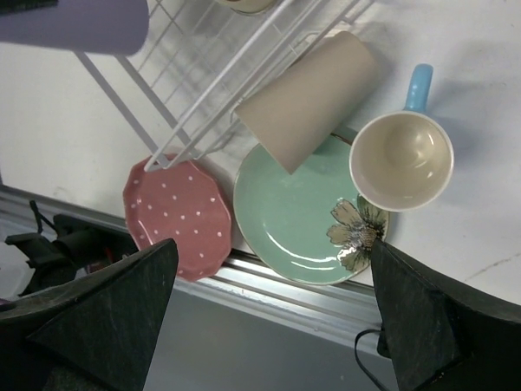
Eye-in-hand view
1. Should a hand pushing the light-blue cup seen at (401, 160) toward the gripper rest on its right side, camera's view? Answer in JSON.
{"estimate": "yes"}
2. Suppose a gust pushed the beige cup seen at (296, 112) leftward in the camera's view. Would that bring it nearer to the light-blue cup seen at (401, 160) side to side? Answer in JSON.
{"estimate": "no"}
